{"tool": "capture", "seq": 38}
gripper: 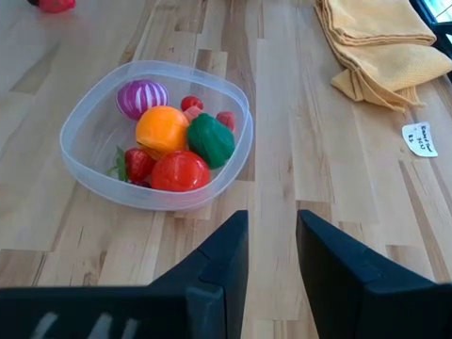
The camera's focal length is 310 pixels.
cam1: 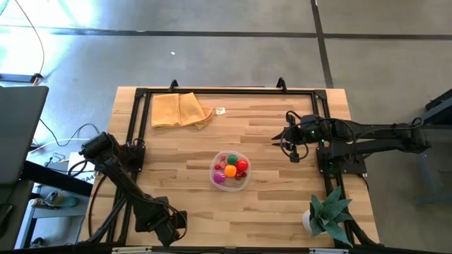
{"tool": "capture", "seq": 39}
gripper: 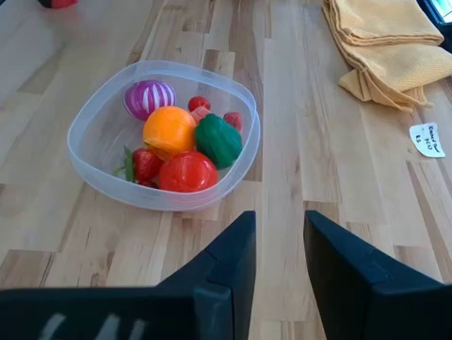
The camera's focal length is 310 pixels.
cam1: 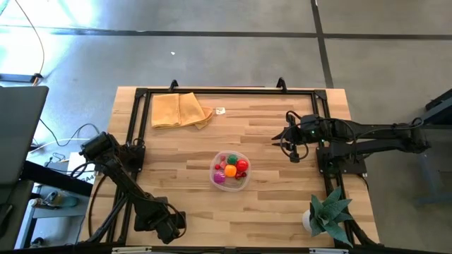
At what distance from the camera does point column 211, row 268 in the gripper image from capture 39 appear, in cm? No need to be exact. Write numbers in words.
Seven centimetres
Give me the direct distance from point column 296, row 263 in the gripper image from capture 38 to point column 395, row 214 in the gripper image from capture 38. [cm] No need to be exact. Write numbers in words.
Thirteen centimetres
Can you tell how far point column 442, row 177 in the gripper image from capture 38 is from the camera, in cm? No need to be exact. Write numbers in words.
Thirty-five centimetres
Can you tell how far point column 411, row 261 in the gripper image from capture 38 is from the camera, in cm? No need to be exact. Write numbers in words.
Twenty-nine centimetres
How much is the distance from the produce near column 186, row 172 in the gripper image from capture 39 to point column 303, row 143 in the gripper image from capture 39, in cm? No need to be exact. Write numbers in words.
Sixteen centimetres
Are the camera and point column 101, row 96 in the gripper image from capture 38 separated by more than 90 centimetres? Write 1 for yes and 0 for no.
0
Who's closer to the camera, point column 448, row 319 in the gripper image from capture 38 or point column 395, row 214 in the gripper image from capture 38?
Point column 448, row 319 in the gripper image from capture 38
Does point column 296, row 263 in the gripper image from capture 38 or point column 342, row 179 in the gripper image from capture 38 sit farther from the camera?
Point column 342, row 179 in the gripper image from capture 38
